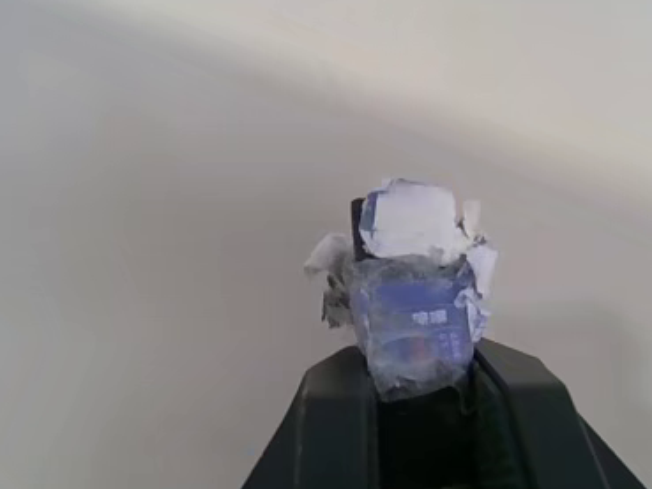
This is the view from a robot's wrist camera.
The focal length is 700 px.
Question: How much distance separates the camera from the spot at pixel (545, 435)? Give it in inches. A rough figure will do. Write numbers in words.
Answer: three inches

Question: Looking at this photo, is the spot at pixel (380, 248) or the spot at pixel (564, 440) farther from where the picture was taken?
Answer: the spot at pixel (380, 248)

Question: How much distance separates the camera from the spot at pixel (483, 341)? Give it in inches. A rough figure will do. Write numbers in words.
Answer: three inches

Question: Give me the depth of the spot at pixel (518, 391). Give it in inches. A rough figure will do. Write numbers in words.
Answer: three inches

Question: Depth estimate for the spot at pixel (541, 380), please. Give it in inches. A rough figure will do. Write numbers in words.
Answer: three inches

